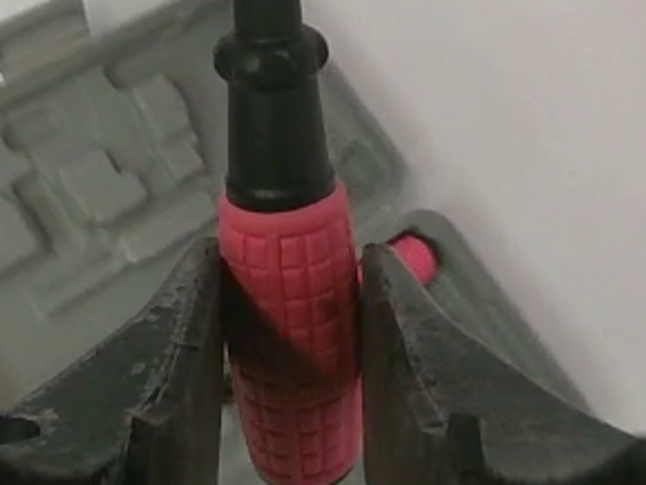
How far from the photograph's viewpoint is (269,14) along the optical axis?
113mm

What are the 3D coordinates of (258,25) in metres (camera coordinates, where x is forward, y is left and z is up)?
(0.114, 0.009, 0.029)

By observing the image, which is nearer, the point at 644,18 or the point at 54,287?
the point at 54,287

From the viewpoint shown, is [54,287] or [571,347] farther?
[571,347]

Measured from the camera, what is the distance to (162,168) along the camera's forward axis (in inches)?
13.81

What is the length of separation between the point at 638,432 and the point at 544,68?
0.173 metres

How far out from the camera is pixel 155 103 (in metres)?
0.351

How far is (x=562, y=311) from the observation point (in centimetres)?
38.6

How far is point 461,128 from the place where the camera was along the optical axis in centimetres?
40.3

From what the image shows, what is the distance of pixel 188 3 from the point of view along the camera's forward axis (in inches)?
14.40

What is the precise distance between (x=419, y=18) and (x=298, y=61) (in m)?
0.315

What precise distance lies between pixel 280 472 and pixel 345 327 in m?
0.030

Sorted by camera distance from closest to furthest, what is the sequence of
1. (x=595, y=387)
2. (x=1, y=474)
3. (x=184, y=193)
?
(x=1, y=474)
(x=184, y=193)
(x=595, y=387)

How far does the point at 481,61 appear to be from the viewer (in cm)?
41.7

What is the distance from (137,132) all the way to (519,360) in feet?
0.591

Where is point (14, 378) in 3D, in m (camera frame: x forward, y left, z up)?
(0.322, 0.113, -0.049)

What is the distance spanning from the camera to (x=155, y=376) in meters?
0.090

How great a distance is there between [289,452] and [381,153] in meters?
0.233

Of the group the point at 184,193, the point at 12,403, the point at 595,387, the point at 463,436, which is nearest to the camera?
the point at 463,436

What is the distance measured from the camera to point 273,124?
11.9 cm

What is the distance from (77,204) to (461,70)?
19.0 centimetres

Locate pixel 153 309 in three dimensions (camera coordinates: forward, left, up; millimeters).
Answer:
(110, 21, -8)

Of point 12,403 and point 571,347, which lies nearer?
point 12,403
